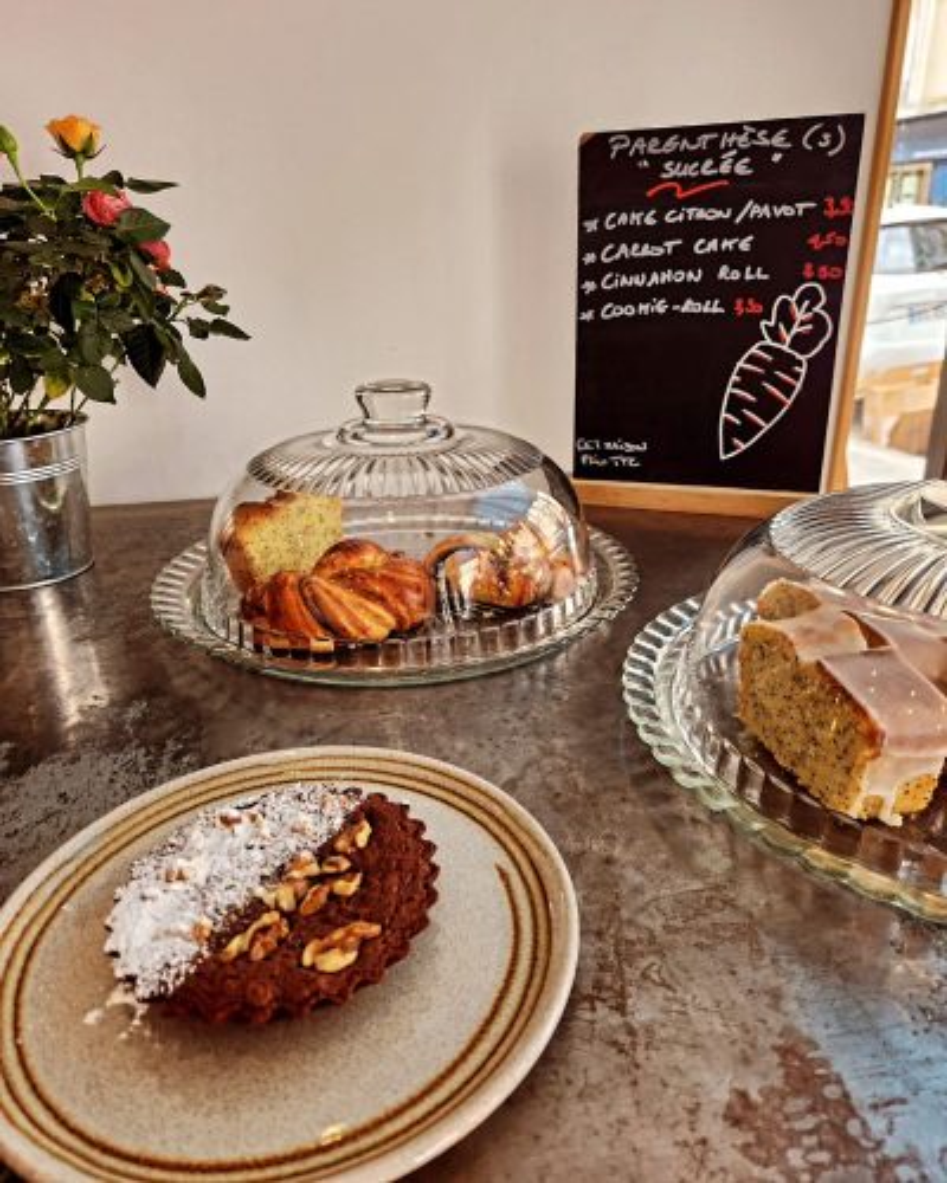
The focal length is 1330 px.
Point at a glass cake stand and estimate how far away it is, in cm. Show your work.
Pixel: (417, 649)
Opposite edges: (166, 630), (630, 597)
Apparent span = sqrt((630 - 166)**2 + (630 - 597)**2) = 465 px
Real span ~ 32.3 cm
Depth = focal length * real span / apparent span = 1330 * 32.3 / 465 = 92.4 cm
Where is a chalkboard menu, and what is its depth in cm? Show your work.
Pixel: (711, 301)
Opposite edges: (683, 481), (739, 126)
Apparent span = sqrt((739 - 683)**2 + (481 - 126)**2) = 359 px
Real span ~ 30.4 cm
Depth = focal length * real span / apparent span = 1330 * 30.4 / 359 = 112.6 cm
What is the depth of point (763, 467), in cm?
115.2
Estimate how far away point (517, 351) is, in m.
1.255
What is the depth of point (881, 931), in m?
0.671
